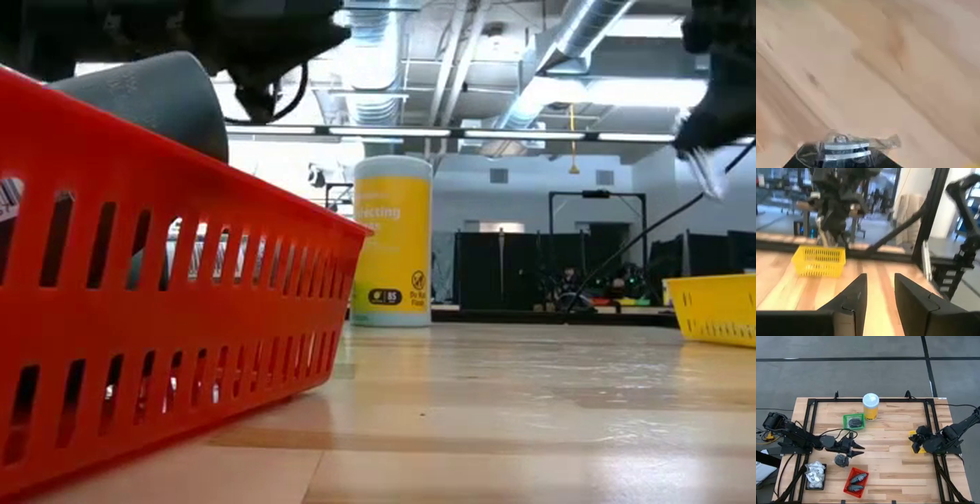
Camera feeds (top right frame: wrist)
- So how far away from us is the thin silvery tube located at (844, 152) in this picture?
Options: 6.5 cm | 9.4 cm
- 9.4 cm
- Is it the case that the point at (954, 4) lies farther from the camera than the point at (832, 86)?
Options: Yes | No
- Yes
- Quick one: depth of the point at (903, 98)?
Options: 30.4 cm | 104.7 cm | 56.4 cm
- 30.4 cm
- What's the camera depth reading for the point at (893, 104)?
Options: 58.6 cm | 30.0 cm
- 30.0 cm
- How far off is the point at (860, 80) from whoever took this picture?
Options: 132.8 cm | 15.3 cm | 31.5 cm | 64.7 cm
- 31.5 cm
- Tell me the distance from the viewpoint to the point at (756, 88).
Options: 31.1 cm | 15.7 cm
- 31.1 cm
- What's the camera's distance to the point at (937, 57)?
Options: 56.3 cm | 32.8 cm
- 32.8 cm
